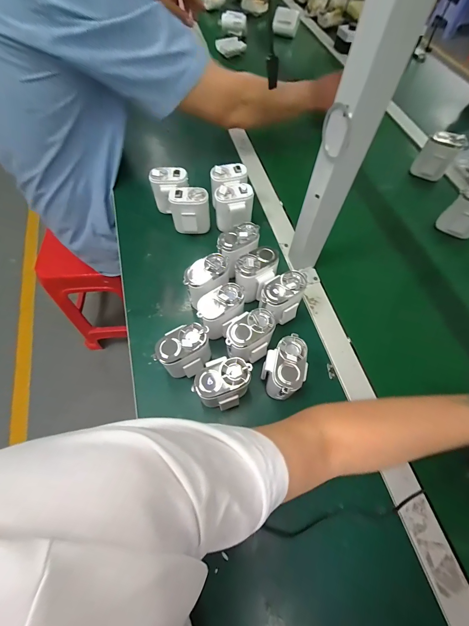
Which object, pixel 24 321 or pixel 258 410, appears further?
pixel 24 321

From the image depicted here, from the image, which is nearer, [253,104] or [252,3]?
[253,104]

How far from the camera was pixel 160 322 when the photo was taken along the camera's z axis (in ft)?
1.47

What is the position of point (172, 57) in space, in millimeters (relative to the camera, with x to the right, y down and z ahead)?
(-101, -416, 444)

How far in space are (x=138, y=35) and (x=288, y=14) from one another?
0.84m

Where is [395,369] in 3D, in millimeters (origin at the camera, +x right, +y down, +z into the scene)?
(267, 94, 451)

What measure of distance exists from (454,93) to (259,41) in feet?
2.46

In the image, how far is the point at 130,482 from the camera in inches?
5.56

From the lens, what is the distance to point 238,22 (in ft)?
2.98

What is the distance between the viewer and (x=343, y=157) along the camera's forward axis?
0.994ft

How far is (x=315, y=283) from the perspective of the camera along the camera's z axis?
0.49m

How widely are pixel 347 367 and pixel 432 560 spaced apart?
0.764 feet

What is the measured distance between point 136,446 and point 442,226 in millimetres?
658

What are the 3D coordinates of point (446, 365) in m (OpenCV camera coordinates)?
(0.327, 0.082, 0.421)

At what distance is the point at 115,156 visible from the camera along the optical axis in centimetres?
56.4

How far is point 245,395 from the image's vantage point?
392 millimetres

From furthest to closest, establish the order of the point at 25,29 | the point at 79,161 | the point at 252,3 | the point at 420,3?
the point at 252,3
the point at 79,161
the point at 25,29
the point at 420,3

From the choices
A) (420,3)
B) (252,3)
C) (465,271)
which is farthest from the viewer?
(252,3)

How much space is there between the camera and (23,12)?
367 mm

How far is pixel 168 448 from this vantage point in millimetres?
165

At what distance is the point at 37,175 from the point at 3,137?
0.08 meters

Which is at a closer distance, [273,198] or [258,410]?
[258,410]

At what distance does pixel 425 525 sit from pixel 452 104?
1325mm
